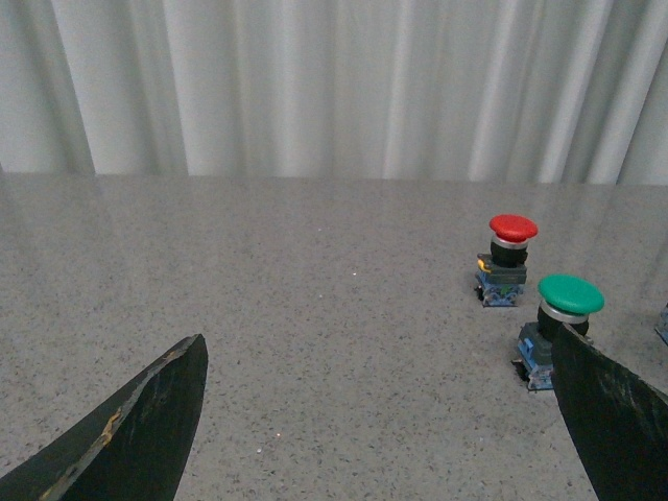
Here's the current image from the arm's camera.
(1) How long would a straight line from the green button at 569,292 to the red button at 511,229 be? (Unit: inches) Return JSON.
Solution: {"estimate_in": 3.5}
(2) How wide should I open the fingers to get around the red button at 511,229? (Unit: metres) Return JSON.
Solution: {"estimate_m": 0.037}
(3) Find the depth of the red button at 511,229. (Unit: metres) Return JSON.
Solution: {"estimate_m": 0.338}
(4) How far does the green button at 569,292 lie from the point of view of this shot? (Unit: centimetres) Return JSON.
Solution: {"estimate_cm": 26.3}
